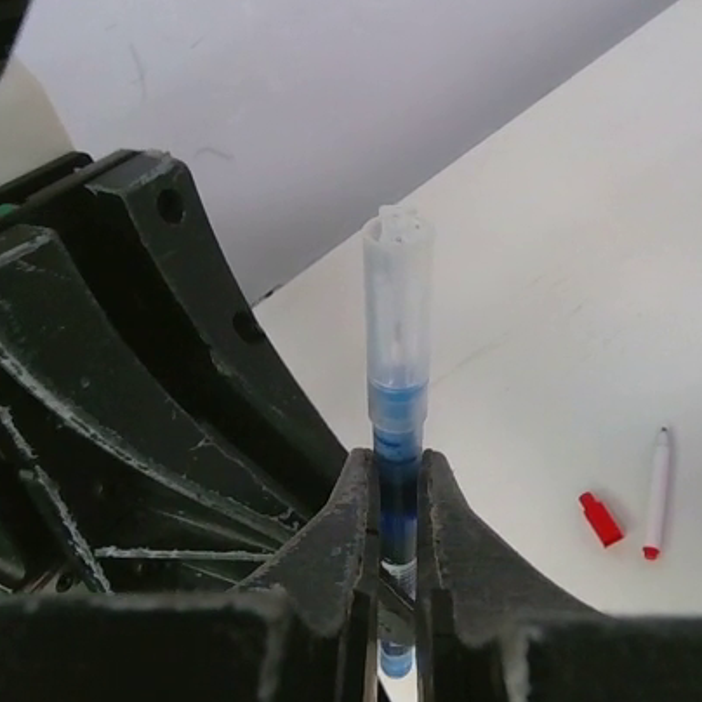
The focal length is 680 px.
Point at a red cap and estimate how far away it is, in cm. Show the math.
Pixel: (600, 518)
Endpoints: (583, 493), (614, 541)
Size in the image = √((614 - 583)² + (541 - 493)²) = 57 px
Real size ≈ 3.4 cm
Distance from the camera = focal length × real size / size in the image = 680 × 3.4 / 57 = 40.6 cm
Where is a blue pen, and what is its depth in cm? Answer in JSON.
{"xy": [398, 237], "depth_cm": 10.8}
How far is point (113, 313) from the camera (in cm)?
14.5
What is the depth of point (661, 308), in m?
0.484
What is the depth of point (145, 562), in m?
0.167
